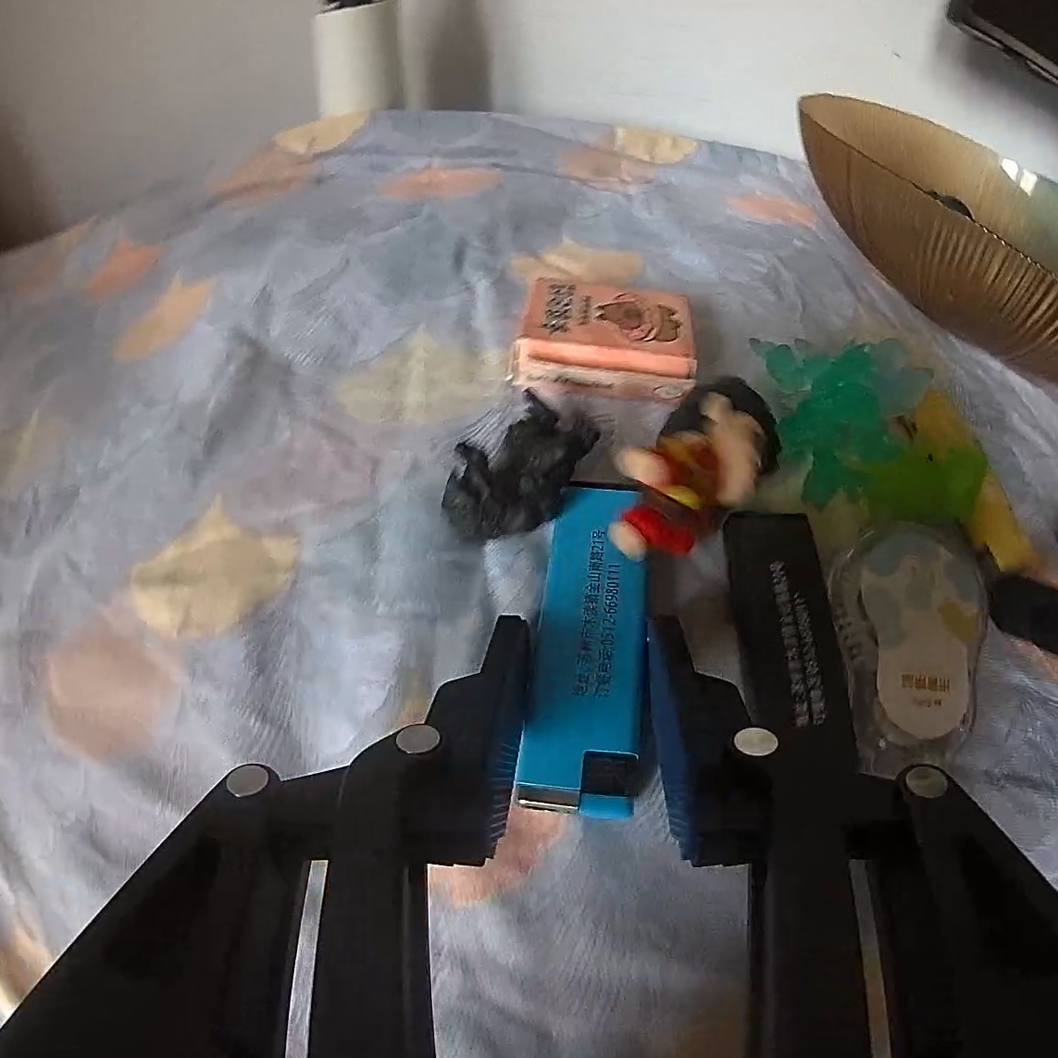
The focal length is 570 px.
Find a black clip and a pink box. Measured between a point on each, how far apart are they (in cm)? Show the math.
Black clip: pixel (521, 471), depth ≈ 13.8 cm
Pink box: pixel (604, 337), depth ≈ 16.9 cm
Offset across the image ≈ 4.7 cm
Depth offset = 16.9 - 13.8 = 3.1 cm
Distance = √(offset across the image² + depth offset²) = √(4.7² + 3.1²) = 5.6 cm
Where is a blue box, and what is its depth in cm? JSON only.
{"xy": [591, 638], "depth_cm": 11.8}
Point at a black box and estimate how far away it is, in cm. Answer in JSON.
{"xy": [790, 619], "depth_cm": 12.3}
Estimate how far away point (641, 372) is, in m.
0.17
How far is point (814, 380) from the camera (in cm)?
14.5
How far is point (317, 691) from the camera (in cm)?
11.4
